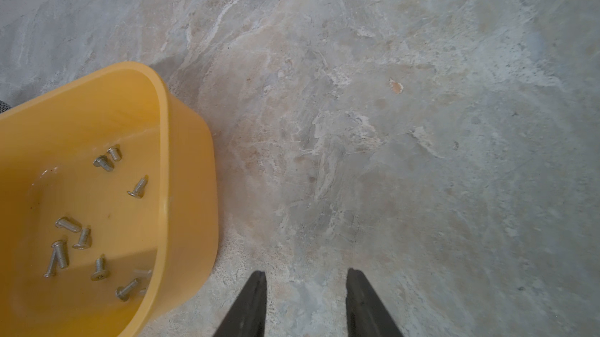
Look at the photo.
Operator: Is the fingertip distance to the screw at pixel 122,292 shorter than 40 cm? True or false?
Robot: True
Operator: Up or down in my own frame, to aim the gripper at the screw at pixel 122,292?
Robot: Down
